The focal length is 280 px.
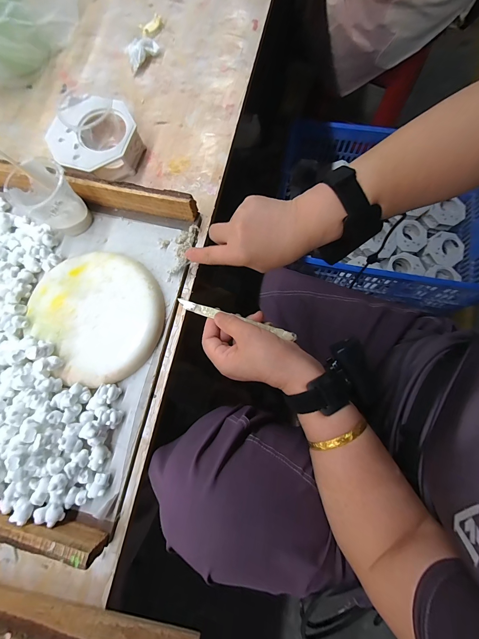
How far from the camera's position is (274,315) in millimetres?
529

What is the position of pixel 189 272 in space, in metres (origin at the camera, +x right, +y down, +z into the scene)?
(-0.065, -0.062, 0.369)

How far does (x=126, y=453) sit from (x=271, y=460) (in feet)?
0.542

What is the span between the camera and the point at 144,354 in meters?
0.331

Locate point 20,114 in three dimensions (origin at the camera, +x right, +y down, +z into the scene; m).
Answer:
(-0.338, -0.317, 0.438)

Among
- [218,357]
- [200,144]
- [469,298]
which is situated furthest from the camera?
[469,298]

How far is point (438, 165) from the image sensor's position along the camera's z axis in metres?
0.253

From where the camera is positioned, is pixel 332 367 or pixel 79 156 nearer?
pixel 332 367

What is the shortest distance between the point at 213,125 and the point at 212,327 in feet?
1.015

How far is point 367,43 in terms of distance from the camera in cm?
77.1

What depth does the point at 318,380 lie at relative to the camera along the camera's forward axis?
0.917ft

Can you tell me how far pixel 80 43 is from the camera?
47.4cm

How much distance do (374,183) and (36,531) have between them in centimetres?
45.6

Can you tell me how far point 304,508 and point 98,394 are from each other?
0.240m

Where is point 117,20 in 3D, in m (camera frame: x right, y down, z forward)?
(-0.203, -0.499, 0.474)

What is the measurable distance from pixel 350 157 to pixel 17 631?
1.254 metres

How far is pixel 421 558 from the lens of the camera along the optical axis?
0.688 feet

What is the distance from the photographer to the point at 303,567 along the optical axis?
0.239 meters

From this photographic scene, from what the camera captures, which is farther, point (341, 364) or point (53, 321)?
point (53, 321)

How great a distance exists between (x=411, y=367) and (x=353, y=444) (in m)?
0.147

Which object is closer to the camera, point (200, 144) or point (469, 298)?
point (200, 144)

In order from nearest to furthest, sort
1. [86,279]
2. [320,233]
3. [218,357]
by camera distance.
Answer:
[320,233] < [218,357] < [86,279]

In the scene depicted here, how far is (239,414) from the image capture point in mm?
319
